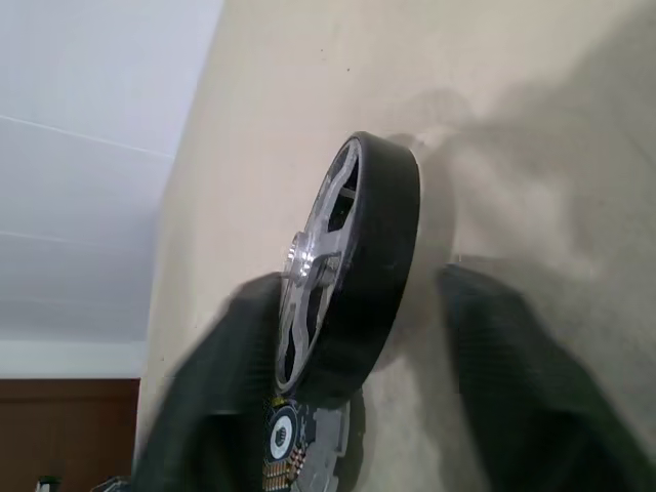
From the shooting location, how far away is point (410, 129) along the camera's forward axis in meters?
0.148

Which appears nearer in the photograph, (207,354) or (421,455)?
(207,354)

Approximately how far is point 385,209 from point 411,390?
0.058 metres

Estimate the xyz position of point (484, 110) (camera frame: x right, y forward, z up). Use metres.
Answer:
(0.047, 0.118, 0.039)

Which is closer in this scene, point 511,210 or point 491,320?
point 491,320

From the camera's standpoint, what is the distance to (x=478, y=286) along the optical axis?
0.081 metres

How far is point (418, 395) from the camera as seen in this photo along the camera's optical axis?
4.56 inches

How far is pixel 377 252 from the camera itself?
91mm

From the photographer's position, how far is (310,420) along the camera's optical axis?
0.139 metres

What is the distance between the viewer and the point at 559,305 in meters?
0.088

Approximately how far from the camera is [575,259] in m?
0.086

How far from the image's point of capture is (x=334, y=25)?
222mm

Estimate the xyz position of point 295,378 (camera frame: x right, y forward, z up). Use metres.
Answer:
(-0.007, 0.104, -0.034)

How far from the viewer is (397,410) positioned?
0.407 feet

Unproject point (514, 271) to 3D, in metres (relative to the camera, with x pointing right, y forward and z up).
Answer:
(0.047, 0.099, -0.006)

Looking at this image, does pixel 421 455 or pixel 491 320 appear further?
pixel 421 455

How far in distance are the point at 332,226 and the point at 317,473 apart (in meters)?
0.082

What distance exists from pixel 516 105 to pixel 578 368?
0.072 m

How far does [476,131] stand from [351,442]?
112 mm

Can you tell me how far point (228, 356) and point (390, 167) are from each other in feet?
0.199
